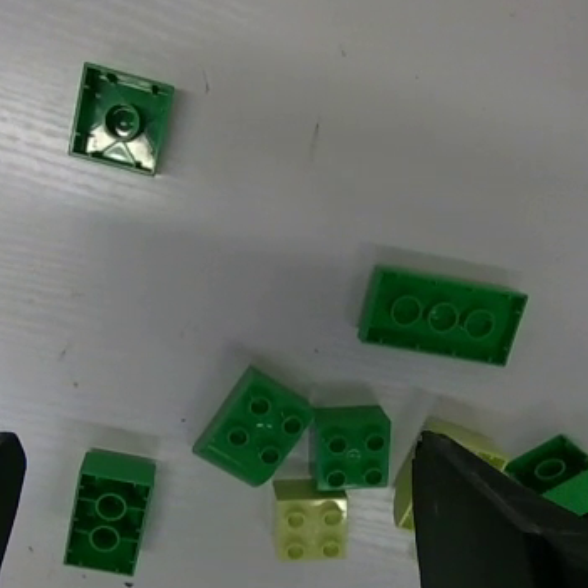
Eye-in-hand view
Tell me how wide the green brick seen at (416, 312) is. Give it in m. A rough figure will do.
about 0.03 m

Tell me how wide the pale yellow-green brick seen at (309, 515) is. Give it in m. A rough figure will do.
about 0.03 m

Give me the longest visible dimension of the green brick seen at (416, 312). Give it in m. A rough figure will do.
about 0.07 m

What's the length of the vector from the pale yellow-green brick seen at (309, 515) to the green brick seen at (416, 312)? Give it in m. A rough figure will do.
about 0.10 m

